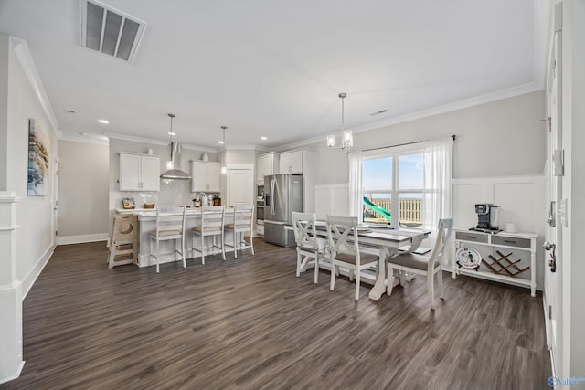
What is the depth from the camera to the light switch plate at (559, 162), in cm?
117.8
